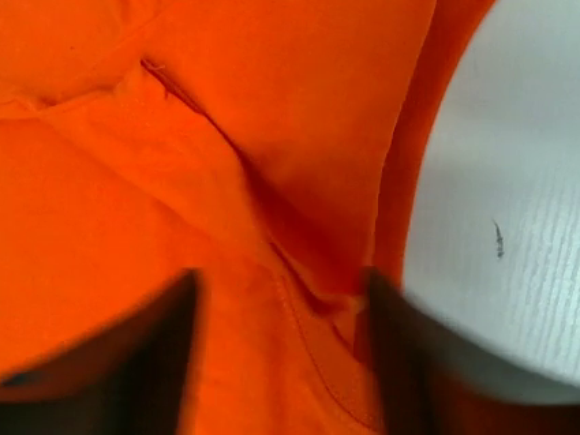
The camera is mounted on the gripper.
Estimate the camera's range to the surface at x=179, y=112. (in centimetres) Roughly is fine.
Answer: 22 cm
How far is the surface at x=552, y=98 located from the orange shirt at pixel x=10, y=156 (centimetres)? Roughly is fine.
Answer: 25 cm
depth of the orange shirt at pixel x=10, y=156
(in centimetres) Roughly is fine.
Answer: 27 cm
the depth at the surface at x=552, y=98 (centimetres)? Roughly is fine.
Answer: 19 cm
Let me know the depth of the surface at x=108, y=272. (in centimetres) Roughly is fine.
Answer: 25 cm
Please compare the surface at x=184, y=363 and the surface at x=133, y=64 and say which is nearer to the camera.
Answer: The surface at x=184, y=363
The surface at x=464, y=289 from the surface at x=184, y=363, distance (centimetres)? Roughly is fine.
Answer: 12 cm
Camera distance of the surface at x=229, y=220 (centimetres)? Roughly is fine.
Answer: 22 cm
